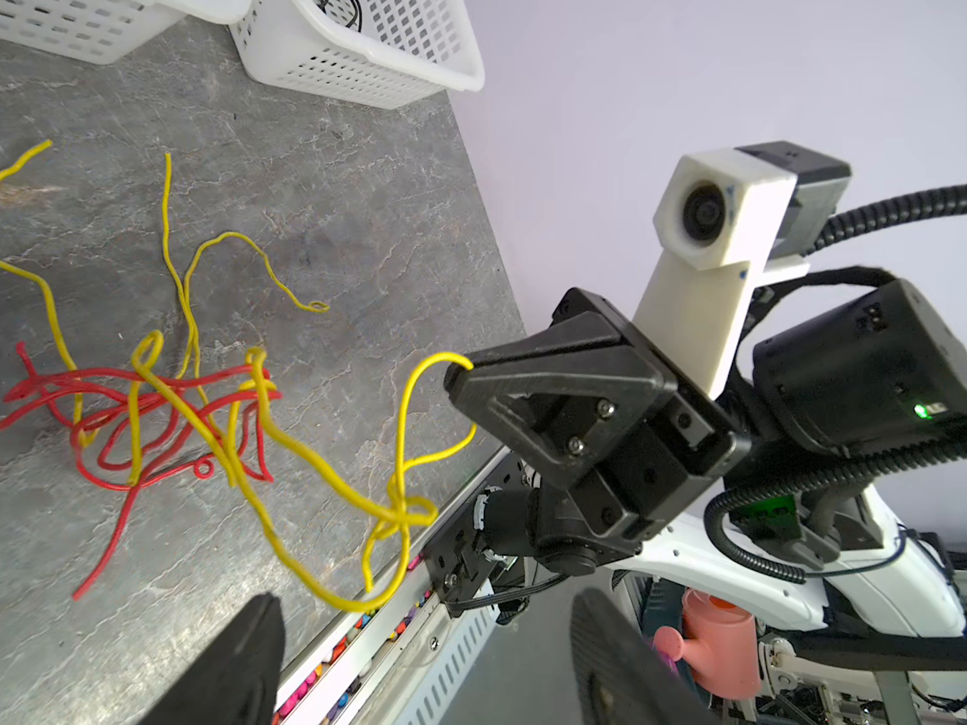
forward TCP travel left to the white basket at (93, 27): 21.9 centimeters.
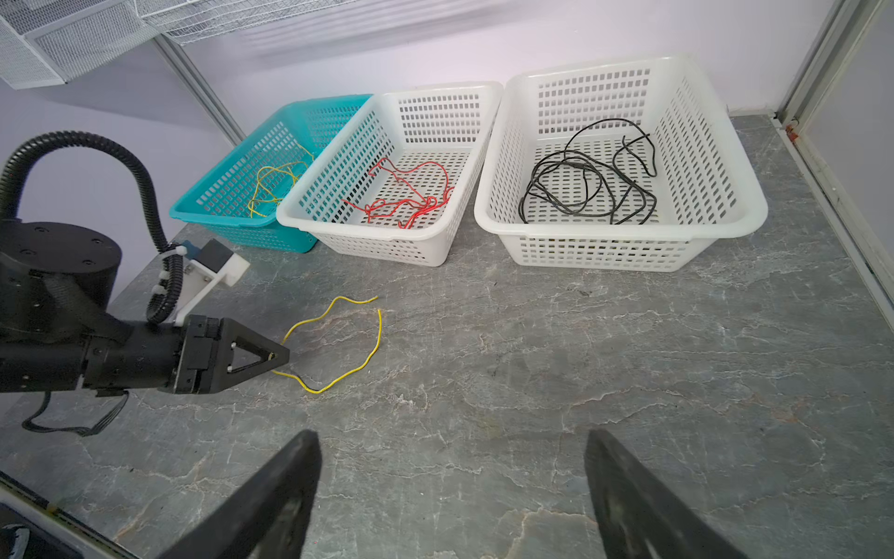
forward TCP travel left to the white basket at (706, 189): 28.1 centimeters.
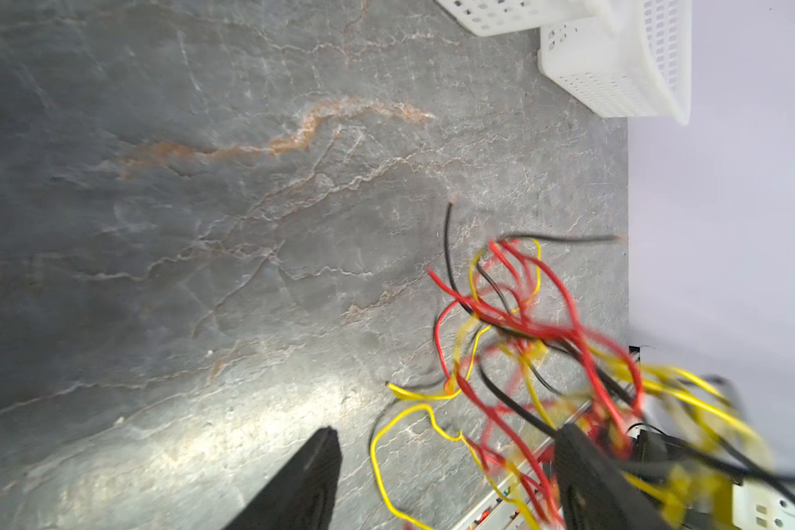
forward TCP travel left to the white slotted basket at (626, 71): 26.9 centimeters.
